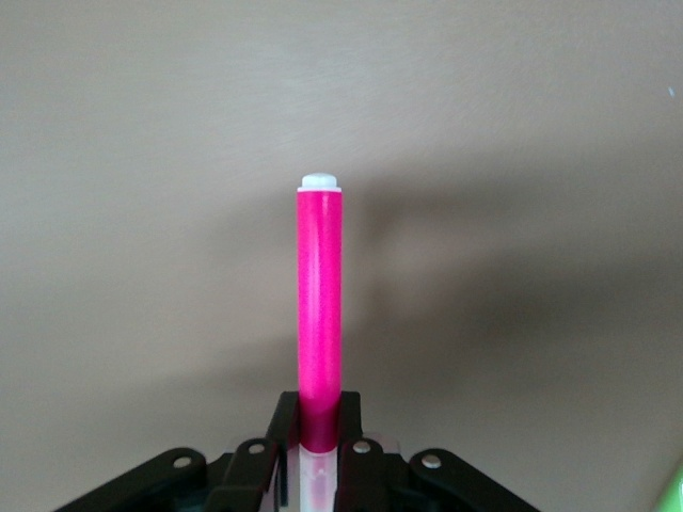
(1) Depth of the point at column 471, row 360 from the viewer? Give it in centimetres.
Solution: Around 21.4 cm
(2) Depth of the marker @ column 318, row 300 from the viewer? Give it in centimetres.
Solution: Around 13.6 cm
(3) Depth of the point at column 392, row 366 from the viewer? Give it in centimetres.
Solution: Around 21.7 cm
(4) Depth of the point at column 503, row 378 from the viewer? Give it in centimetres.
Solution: Around 21.5 cm
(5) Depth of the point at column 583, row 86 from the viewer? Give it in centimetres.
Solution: Around 17.3 cm
